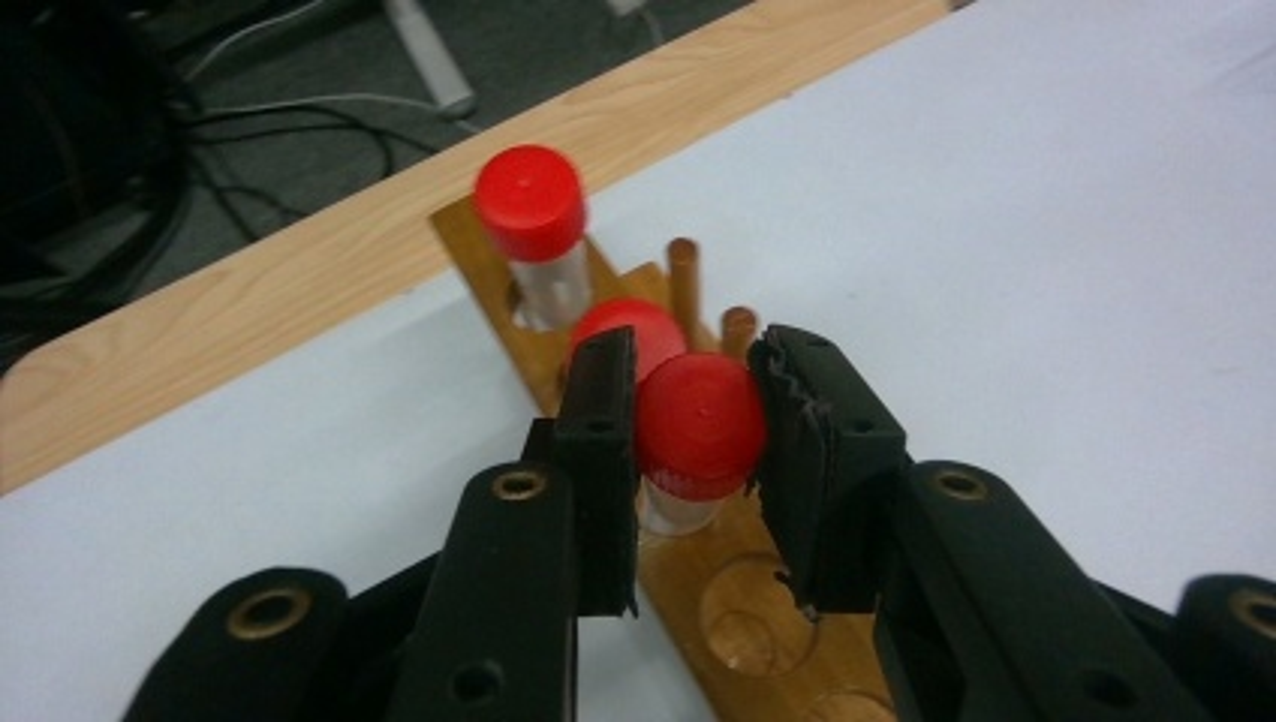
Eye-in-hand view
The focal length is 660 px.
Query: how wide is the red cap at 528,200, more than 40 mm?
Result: No
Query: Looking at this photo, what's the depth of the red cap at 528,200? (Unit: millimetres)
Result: 121
